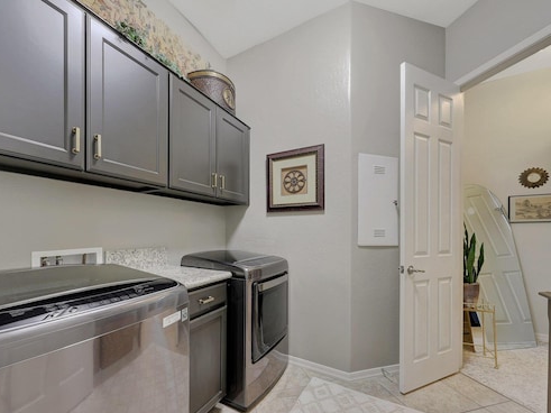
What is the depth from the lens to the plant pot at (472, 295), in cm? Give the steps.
Edges: (472, 283), (471, 305)
True span parallel to the image plane ≈ 20.2 cm
Span in the image = √((472 - 471)² + (305 - 283)²) = 22 px
Focal length ≈ 270 px
Depth = focal length · true span / span in the image = 270 · 20.2 / 22 = 247.9 cm
